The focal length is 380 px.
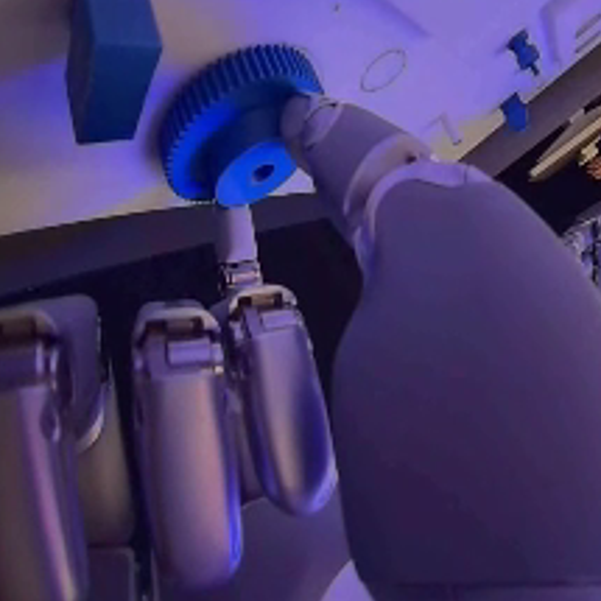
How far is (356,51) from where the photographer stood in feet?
0.433

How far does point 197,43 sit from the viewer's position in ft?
0.312

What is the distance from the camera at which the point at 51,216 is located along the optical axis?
0.423 feet

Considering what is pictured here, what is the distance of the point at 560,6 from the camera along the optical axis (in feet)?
0.487

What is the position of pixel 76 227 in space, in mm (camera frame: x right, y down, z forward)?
(-101, -24, 154)

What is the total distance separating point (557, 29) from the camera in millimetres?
168

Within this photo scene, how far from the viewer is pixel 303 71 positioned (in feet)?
0.377

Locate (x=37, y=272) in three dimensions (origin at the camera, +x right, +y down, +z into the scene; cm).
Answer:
(-12.4, -0.8, 15.6)

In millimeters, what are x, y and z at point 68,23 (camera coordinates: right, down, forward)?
(-56, -50, 70)

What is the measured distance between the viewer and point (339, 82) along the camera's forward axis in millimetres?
146

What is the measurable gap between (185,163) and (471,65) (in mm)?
162

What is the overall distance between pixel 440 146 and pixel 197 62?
23.6cm

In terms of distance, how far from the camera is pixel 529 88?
26.3 cm

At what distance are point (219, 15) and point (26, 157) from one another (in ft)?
0.229

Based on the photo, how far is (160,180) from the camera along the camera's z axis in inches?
5.76
